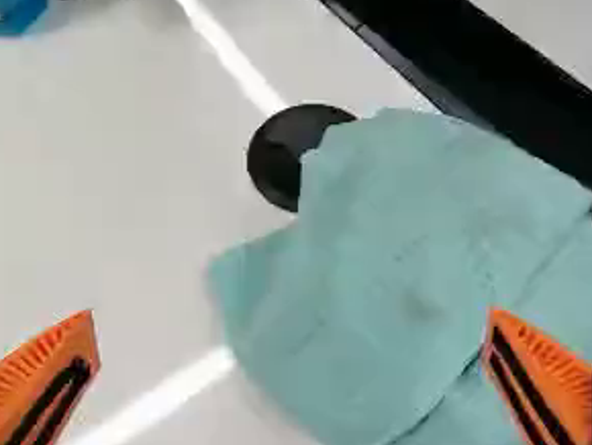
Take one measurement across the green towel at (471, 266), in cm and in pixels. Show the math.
Actual size ~ 19.7 cm
Endpoints: (309, 429), (563, 175)
Apparent size = sqrt((563 - 309)**2 + (429 - 175)**2) = 359 px
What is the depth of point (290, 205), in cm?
32.1
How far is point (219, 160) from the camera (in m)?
0.34
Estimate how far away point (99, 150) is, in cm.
35.2
